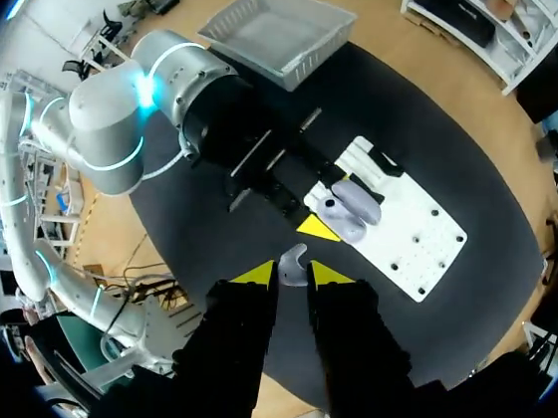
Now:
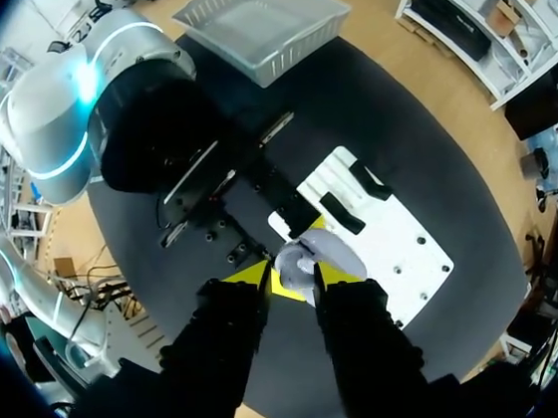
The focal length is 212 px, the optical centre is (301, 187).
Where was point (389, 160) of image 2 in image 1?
[401, 145]
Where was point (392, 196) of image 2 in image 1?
[404, 174]
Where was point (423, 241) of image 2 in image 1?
[437, 213]
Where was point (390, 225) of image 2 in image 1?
[406, 199]
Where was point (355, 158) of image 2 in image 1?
[372, 145]
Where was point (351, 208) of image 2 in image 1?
[372, 186]
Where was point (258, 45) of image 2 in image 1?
[280, 54]
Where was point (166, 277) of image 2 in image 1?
[211, 260]
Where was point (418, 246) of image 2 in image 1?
[433, 217]
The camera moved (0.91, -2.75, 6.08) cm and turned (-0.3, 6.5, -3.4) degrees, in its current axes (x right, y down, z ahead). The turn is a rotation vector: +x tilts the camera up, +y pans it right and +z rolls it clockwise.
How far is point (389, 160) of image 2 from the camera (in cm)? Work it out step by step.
In image 1: (401, 145)
Lens distortion: too large to triangulate
Depth by eye ~ 31.7 cm
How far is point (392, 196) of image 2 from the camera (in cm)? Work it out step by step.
In image 1: (404, 174)
Lens distortion: too large to triangulate
Depth by eye ~ 30.3 cm
